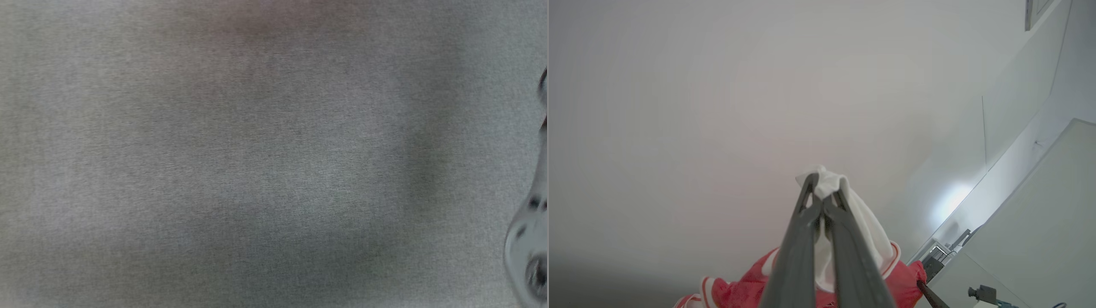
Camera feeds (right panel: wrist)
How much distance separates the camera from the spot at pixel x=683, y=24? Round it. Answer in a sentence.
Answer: The distance from the camera to the spot at pixel x=683, y=24 is 23 centimetres.
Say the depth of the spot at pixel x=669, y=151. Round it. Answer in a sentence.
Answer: Relative to the camera, the spot at pixel x=669, y=151 sits at a depth of 27 centimetres.
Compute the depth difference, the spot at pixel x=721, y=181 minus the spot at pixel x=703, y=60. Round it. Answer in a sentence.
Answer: How much farther the spot at pixel x=721, y=181 is than the spot at pixel x=703, y=60 from the camera: 8 centimetres.
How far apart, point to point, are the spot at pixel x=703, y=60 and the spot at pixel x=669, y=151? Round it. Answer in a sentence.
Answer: From the spot at pixel x=703, y=60 to the spot at pixel x=669, y=151 it is 12 centimetres.
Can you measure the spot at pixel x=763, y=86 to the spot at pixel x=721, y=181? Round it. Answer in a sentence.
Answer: The estimated distance from the spot at pixel x=721, y=181 to the spot at pixel x=763, y=86 is 16 centimetres.
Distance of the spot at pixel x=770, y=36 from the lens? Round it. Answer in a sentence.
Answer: In this image, the depth of the spot at pixel x=770, y=36 is roughly 28 centimetres.
